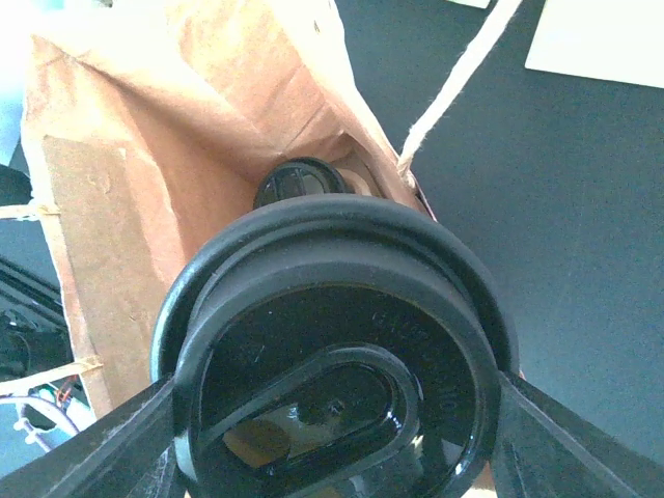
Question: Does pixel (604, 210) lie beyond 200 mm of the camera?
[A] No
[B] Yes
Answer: [B] Yes

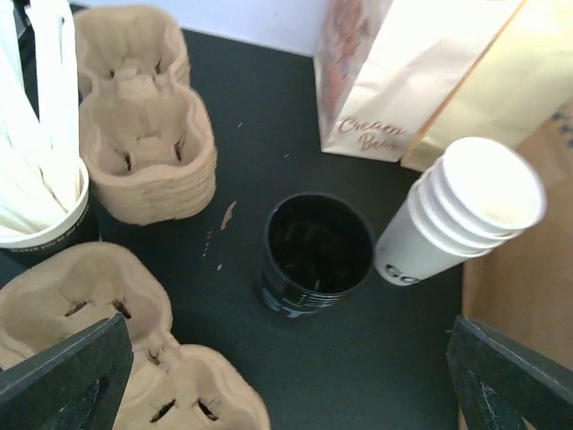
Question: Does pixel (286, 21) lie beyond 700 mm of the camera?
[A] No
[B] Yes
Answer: [A] No

